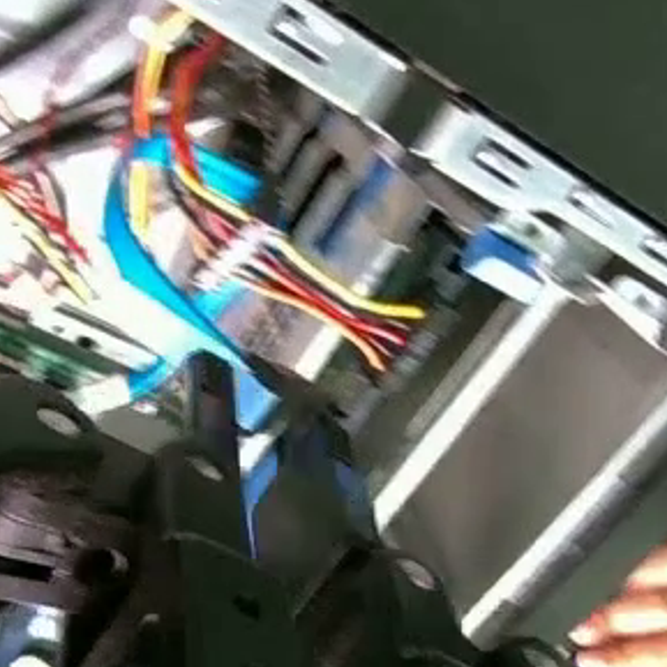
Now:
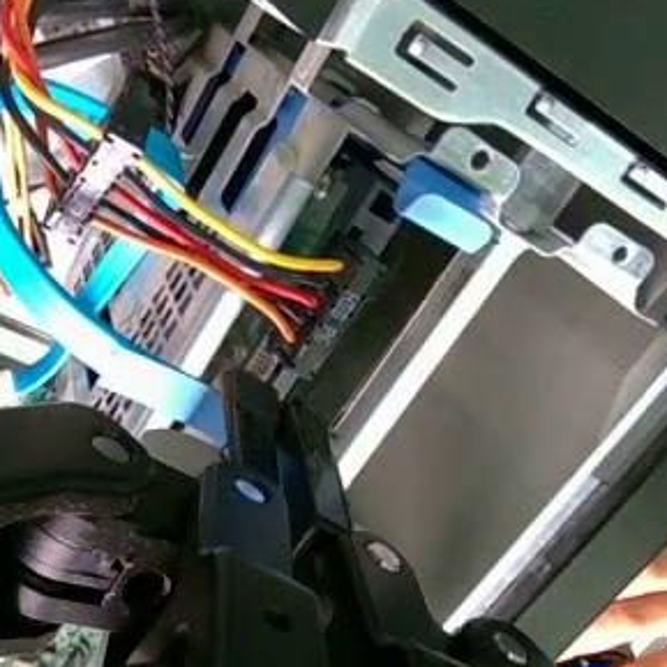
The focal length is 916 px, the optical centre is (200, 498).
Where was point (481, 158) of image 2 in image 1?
[533, 229]
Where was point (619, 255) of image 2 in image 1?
[640, 301]
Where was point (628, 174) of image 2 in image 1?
[647, 244]
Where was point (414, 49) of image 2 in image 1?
[485, 157]
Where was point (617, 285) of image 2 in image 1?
[640, 323]
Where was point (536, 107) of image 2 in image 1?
[574, 195]
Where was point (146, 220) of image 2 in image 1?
[273, 277]
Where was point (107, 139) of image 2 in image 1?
[252, 222]
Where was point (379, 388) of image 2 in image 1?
[444, 404]
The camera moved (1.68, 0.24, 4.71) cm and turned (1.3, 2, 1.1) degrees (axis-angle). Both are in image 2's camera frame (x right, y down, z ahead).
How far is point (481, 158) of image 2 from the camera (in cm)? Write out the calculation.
Match in image 1: (533, 229)
Lens distortion: small
With the camera's turn undone = (533, 229) rotated by (-1.3, -2, -1.1) degrees = (490, 249)
Disparity in y = 249 - 158 = 91 px
Pixels from centre = 249 - 498 = -249 px
Depth = (focal length * move down - pixels from centre * move ahead) / disparity = (916 * 0.24 - (-249) * 4.71) / 91 = (219.84 - (-1172.79)) / 91 = 1392.63 / 91 = 15.3 cm
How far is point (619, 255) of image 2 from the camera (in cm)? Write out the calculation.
Match in image 1: (640, 301)
Lens distortion: small
With the camera's turn undone = (640, 301) rotated by (-1.3, -2, -1.1) degrees = (596, 318)
Disparity in y = 318 - 255 = 63 px
Pixels from centre = 318 - 498 = -180 px
Depth = (focal length * move down - pixels from centre * move ahead) / disparity = (916 * 0.24 - (-180) * 4.71) / 63 = (219.84 - (-847.8)) / 63 = 1067.64 / 63 = 16.9 cm
